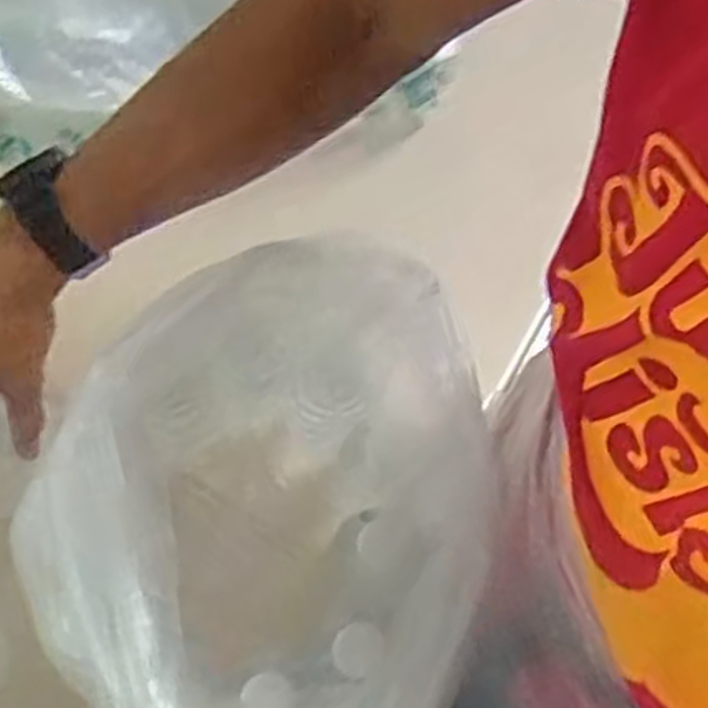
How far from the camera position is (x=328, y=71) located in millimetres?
498

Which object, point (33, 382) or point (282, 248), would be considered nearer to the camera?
point (282, 248)

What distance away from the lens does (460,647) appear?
0.508 m

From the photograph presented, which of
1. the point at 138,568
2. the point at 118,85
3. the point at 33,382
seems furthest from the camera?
the point at 118,85

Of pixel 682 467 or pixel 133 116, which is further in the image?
pixel 133 116

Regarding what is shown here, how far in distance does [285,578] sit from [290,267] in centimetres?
28.4

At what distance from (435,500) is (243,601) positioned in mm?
244

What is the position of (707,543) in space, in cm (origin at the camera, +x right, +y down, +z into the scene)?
(12.3, 6.6, 36.2)

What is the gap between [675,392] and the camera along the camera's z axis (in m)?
0.382

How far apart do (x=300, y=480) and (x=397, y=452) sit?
208 mm

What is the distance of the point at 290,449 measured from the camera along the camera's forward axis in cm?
73.9

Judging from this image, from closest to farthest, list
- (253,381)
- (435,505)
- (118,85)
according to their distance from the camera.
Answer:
(435,505) < (253,381) < (118,85)

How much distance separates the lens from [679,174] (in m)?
0.336

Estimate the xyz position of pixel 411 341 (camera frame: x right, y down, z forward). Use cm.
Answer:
(3.1, -0.7, 56.6)

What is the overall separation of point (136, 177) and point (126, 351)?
0.093 m

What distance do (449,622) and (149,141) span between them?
0.285 m

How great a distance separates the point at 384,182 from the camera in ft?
2.764

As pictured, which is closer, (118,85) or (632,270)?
(632,270)

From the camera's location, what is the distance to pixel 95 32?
78.9cm

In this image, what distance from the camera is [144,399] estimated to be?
1.687 feet

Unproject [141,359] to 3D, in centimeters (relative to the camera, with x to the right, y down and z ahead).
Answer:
(-10.6, 0.3, 51.0)

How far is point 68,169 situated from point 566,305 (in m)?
0.270

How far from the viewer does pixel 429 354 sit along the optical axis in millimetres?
564
